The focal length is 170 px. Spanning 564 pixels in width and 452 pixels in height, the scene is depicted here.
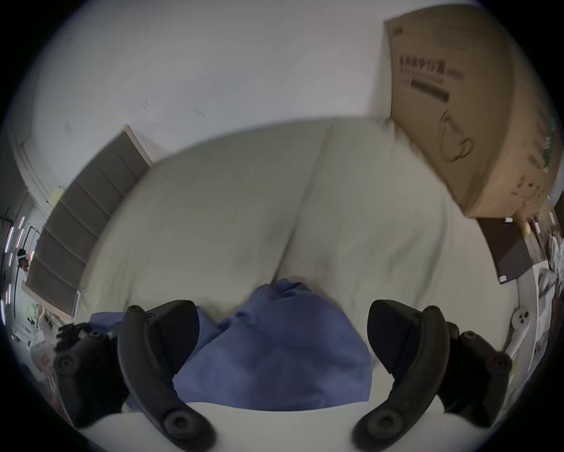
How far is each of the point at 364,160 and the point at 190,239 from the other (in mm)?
461

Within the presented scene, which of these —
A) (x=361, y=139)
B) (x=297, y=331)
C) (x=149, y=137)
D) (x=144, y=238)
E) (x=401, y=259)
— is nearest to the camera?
(x=297, y=331)

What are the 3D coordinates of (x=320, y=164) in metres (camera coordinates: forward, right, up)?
(0.392, 0.096, 0.155)

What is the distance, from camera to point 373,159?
0.367 meters

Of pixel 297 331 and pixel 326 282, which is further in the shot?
pixel 326 282

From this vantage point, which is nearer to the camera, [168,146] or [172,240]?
[172,240]

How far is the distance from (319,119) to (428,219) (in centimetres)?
58.0

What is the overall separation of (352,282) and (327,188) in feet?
0.652

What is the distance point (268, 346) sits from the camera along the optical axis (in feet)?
0.579

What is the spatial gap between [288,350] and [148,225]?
1.698ft

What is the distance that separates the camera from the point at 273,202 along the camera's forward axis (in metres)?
0.341

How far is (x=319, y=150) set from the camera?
0.433m

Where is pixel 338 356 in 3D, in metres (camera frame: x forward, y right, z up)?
(0.153, 0.068, -0.156)

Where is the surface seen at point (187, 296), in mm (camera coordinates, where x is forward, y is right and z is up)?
(251, -169, -125)

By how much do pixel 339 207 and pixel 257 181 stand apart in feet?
0.687

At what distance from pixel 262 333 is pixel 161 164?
40.65 inches

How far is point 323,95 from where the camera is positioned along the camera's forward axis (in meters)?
0.558

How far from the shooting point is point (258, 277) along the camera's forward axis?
249mm

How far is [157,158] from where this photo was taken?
0.916 metres

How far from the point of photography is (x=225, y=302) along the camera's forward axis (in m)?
0.234

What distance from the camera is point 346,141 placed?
44.5cm

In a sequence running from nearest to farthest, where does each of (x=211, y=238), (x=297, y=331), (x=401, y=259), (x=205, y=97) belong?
(x=297, y=331), (x=401, y=259), (x=211, y=238), (x=205, y=97)

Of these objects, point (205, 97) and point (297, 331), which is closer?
point (297, 331)
